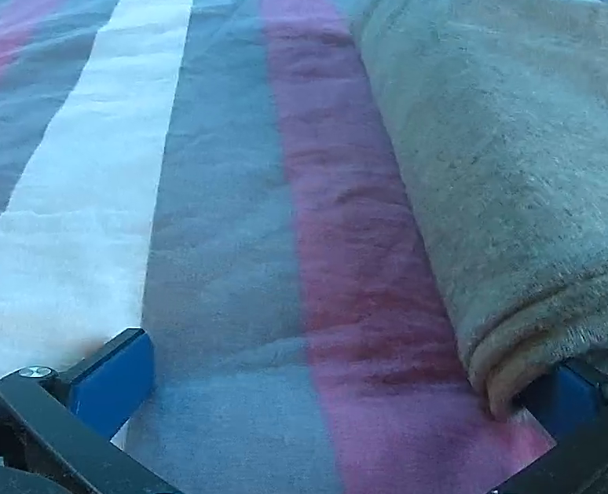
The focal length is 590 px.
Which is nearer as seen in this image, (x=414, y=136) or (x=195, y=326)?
(x=195, y=326)

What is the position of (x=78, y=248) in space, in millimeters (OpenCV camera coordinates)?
(-63, 1, 156)

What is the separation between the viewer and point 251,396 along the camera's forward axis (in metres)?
0.13

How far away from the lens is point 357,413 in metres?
0.13

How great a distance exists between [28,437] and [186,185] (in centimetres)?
11.6

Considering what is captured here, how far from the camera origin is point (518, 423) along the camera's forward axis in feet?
0.39

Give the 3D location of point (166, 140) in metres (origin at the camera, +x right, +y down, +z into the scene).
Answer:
(-0.050, -0.038, 0.207)

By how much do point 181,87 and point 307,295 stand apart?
0.14 meters

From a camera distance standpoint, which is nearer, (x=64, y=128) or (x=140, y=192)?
(x=140, y=192)

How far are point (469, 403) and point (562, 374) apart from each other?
0.03 metres

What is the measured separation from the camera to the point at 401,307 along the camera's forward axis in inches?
5.98

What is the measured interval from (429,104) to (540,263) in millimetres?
86

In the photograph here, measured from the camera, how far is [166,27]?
314mm

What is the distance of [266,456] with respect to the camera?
0.12 metres

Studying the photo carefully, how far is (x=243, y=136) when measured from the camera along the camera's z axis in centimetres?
21.4

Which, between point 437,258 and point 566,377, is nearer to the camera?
point 566,377

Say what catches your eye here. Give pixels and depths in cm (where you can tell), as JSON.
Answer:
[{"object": "striped bed", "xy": [62, 129], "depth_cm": 20.8}, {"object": "beige fleece pants", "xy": [595, 160]}]

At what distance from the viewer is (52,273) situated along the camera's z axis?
0.484ft
